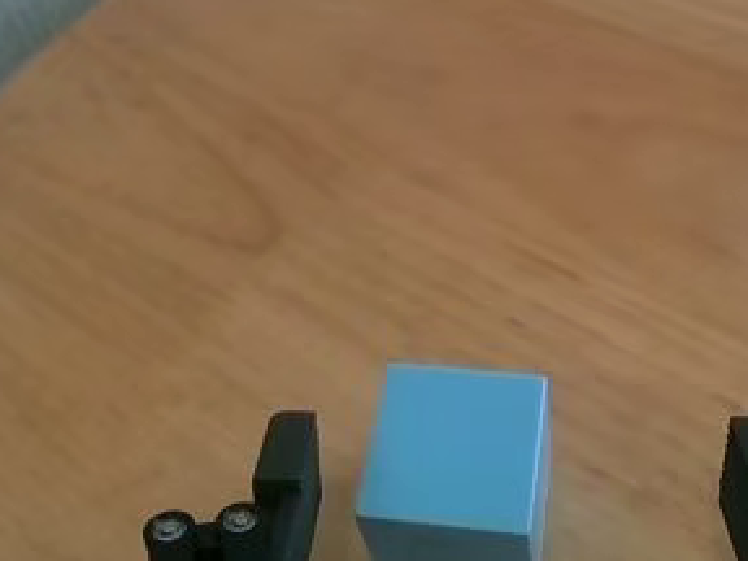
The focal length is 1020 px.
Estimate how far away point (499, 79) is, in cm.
27.9
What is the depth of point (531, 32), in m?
0.290
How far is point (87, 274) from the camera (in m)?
0.247
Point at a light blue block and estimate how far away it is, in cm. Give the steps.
Position in the image: (450, 507)
Edges: (365, 470), (546, 486)
Span in pixels = sqrt((546 - 365)^2 + (486 - 470)^2) = 182 px
Physical span: about 3.1 cm
Depth = focal length * physical span / span in pixels = 1020 * 3.1 / 182 = 17.4 cm
